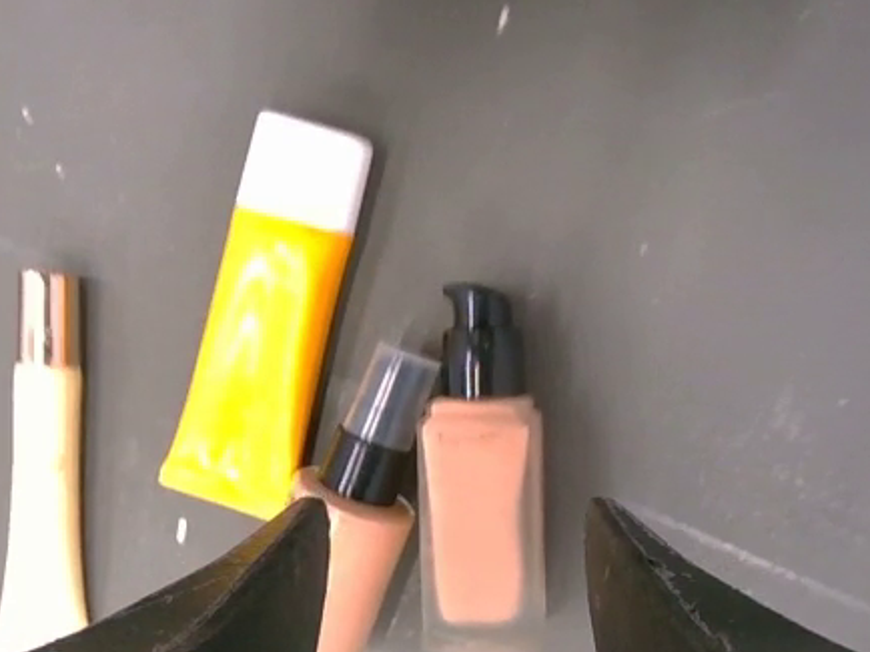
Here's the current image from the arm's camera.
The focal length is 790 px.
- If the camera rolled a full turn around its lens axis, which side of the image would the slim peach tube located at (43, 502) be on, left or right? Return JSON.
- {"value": "left"}
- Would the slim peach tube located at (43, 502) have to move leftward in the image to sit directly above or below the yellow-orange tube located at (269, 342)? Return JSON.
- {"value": "no"}
